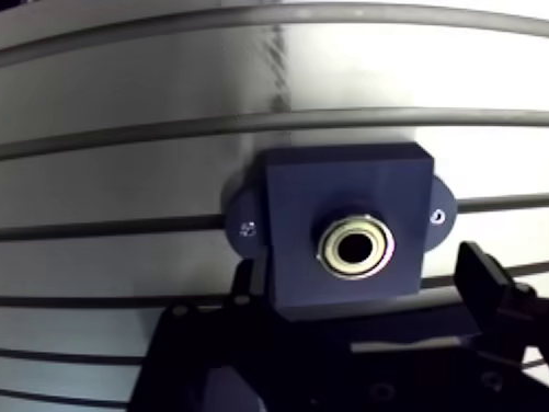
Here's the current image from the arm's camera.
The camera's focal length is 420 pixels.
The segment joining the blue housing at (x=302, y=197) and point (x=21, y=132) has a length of 15.0 cm.
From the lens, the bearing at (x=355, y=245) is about 18.9 cm away.
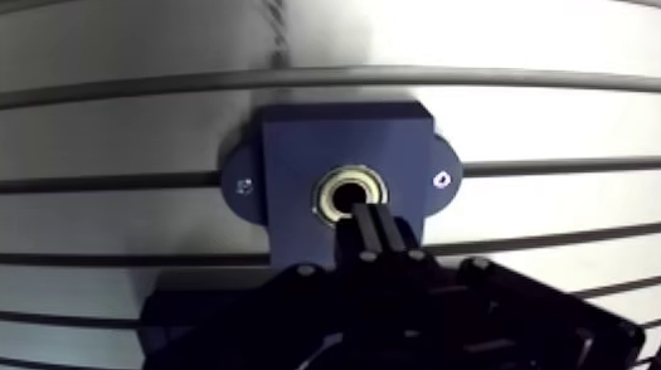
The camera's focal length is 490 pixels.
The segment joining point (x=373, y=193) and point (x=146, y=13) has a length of 13.1 cm.
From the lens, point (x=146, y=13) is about 19.5 cm away.
